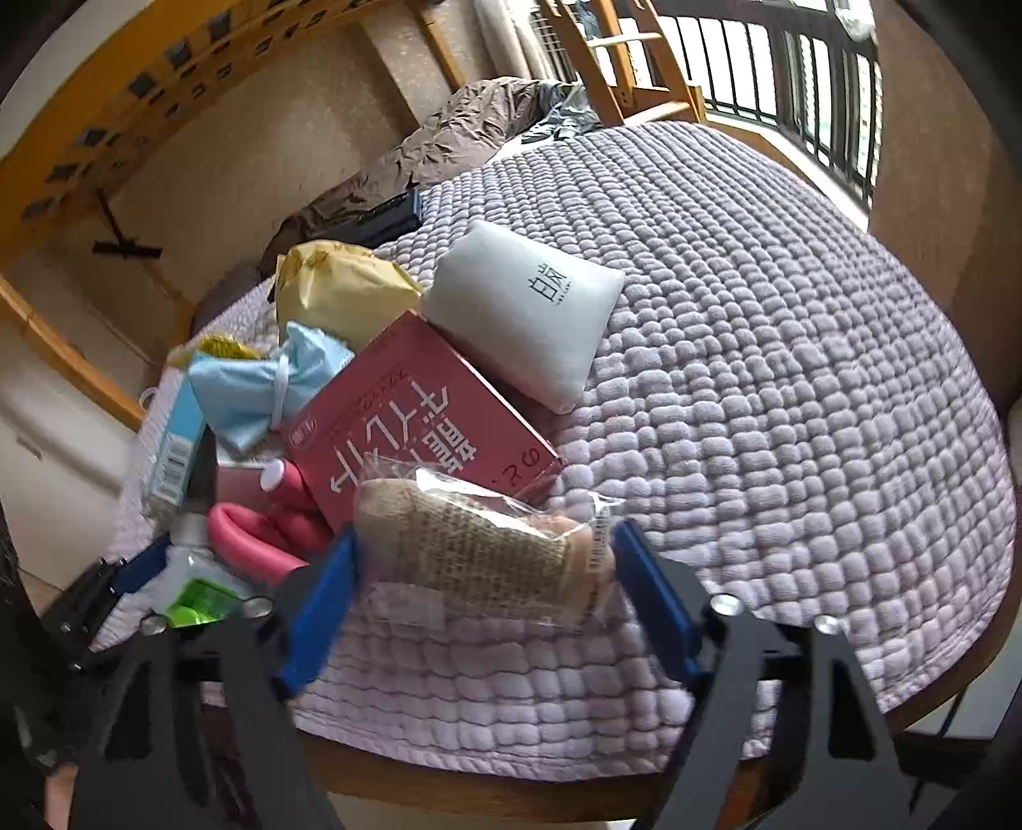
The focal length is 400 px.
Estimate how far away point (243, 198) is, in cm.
151.4
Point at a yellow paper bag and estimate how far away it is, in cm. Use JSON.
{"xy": [338, 289], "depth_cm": 17.5}
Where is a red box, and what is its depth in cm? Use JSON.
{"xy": [409, 399], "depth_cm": 14.3}
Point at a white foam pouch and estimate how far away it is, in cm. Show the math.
Pixel: (527, 309)
Endpoints: (433, 282), (598, 345)
Apparent span = sqrt((598 - 433)^2 + (345 - 282)^2) = 177 px
True span ≈ 7.1 cm
Distance = focal length * true span / apparent span = 400 * 7.1 / 177 = 16.0 cm
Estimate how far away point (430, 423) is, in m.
0.138
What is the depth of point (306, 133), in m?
1.483
